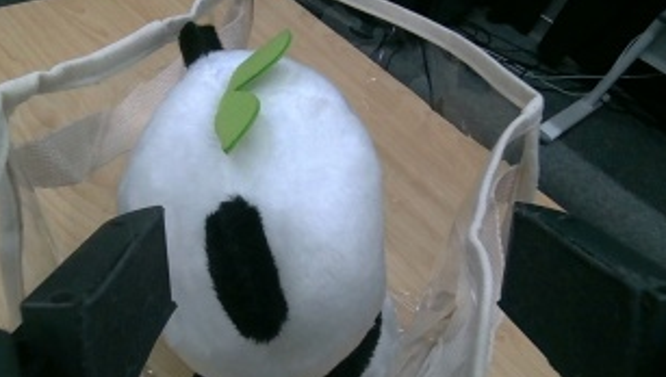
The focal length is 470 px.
The panda near 274,224 sits 135 millimetres from the camera.
The vector from point 554,9 to point 159,360 has a length of 2229 millimetres.
In camera coordinates, point 500,356 has a depth of 366 millimetres.
The range from the camera to point 610,141 is 1781 millimetres.
Comparing how far point 159,360 and point 575,111 are from the camera, the nearer is point 159,360.
The distance from the camera to point 554,9 comes out to 2066 millimetres.
Point 447,40 and point 211,339 differ in depth, and the closer of them is point 211,339.
